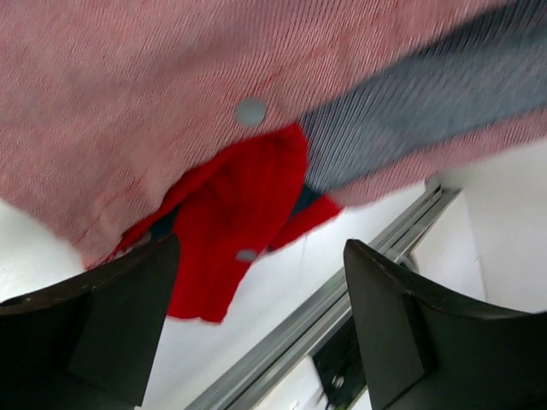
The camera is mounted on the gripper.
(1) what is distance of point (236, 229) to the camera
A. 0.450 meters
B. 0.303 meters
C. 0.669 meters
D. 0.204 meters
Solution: D.
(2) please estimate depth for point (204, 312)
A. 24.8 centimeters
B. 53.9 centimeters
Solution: A.
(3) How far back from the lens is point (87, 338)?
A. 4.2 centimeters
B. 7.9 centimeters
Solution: B.
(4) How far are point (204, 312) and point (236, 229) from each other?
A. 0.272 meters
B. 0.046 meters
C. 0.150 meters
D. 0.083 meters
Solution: D.
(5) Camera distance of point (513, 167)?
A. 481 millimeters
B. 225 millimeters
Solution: A.
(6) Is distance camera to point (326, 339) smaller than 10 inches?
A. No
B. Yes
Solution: A.
